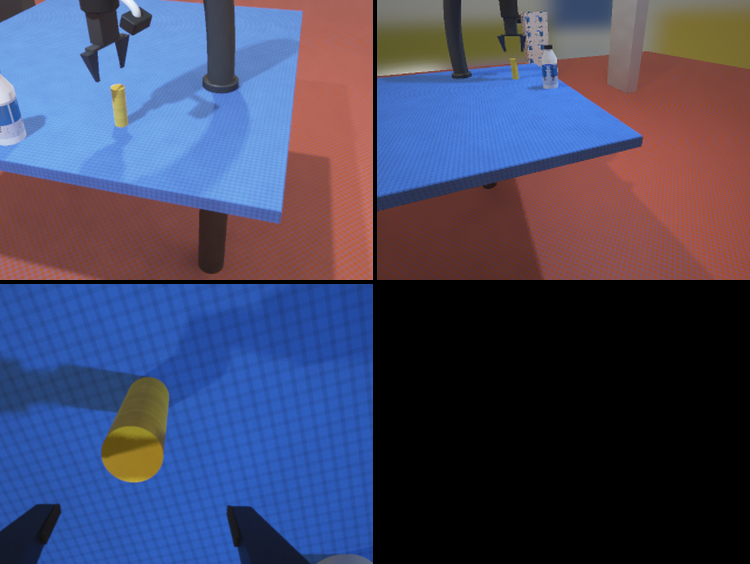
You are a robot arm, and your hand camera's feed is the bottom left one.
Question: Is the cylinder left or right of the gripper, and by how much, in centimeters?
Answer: 0.4 cm left

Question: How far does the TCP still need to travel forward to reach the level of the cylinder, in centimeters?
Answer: ~2.9 cm

